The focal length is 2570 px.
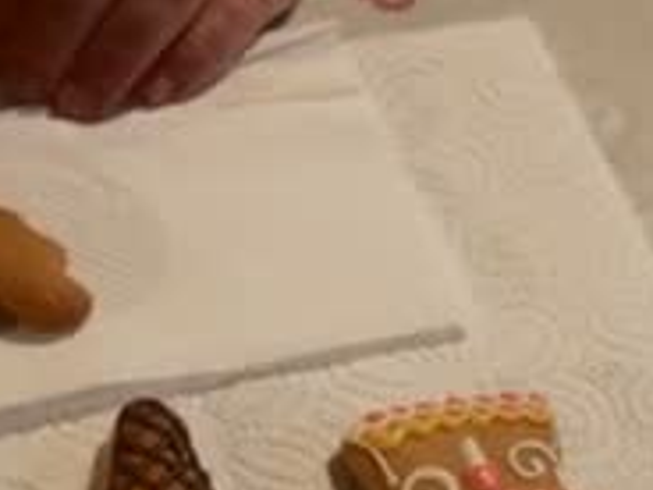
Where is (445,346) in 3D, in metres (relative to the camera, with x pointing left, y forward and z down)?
(-0.04, 0.91, 0.04)

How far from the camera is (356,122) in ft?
3.19

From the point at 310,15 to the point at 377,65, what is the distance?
0.04 meters

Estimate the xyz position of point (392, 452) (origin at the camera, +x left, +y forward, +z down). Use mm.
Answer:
(-22, 851, 69)

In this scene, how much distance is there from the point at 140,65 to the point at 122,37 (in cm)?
1

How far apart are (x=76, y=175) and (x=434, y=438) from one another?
178mm

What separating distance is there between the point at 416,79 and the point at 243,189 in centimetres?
10

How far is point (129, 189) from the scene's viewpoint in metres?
0.94

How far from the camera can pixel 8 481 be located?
86 centimetres

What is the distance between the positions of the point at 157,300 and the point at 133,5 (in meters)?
0.13

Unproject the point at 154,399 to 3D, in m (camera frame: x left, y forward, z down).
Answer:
(0.06, 0.88, 0.05)

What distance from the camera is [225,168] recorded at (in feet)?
3.12

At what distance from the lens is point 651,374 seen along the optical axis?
90 centimetres

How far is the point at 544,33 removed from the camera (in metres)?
1.03

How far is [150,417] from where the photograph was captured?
85 centimetres

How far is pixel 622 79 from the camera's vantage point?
1.01 m

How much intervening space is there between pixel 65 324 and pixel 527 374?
0.53 ft

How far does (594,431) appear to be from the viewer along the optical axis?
0.89m
